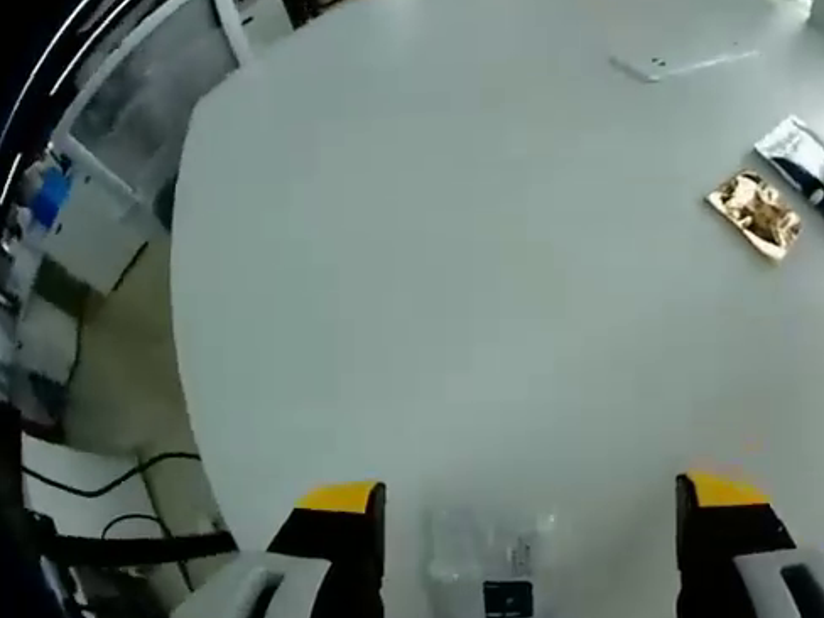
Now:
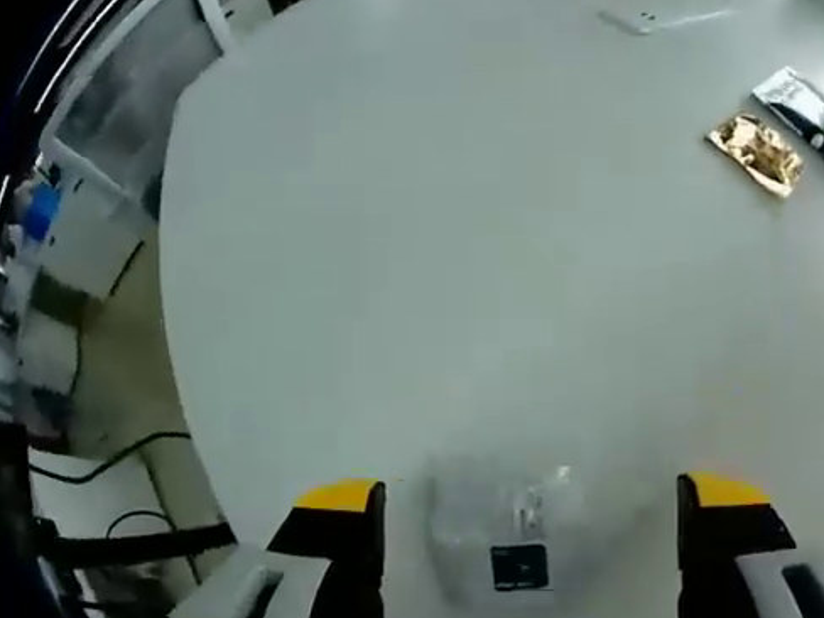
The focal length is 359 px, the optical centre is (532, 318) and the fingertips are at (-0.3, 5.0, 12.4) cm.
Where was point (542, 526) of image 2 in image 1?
[529, 565]
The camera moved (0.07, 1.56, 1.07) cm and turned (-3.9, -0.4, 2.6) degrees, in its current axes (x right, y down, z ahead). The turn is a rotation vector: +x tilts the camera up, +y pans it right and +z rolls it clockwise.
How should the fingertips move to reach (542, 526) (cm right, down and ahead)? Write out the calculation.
Match in image 1: (529, 565)
Lens distortion: too large to triangulate
Depth ≈ 12.0 cm
Right of the camera ≈ 0.3 cm
Down from the camera ≈ 7.9 cm
Offset = (right, down, depth) − fingertips = (0.3, 7.9, 12.0) − (-0.3, 5.0, 12.4) = (0.6, 2.9, -0.4) cm
Between the fingers? no
